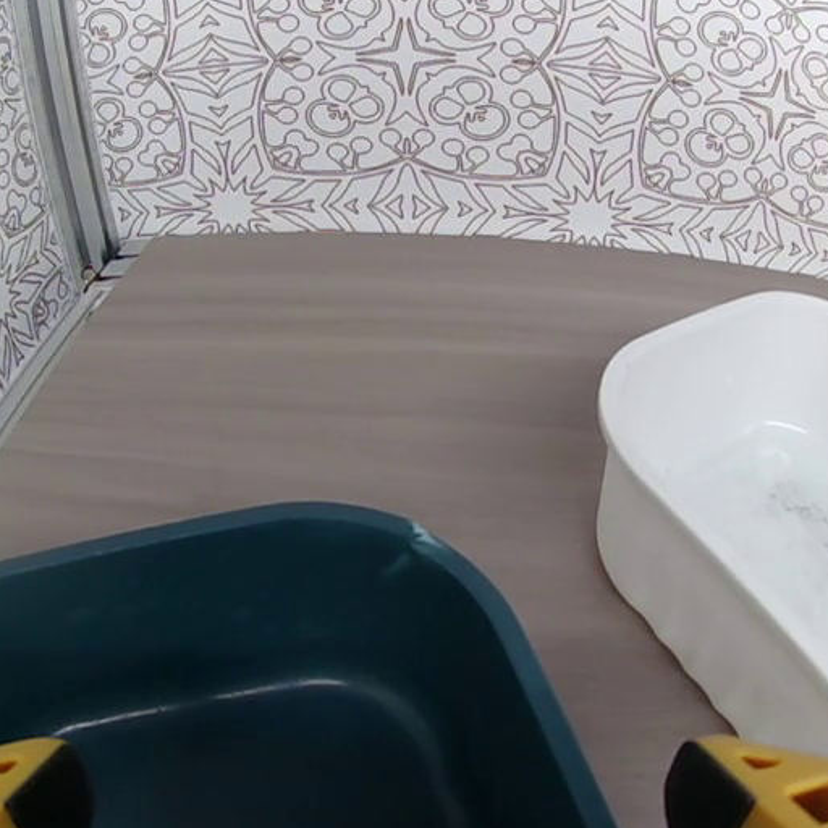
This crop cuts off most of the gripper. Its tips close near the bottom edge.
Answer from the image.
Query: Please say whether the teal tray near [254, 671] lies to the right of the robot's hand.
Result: No
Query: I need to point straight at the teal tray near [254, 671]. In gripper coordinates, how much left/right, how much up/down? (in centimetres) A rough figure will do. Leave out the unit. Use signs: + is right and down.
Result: -3, 6
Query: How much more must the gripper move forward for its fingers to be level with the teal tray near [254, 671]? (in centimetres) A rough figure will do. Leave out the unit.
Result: 9
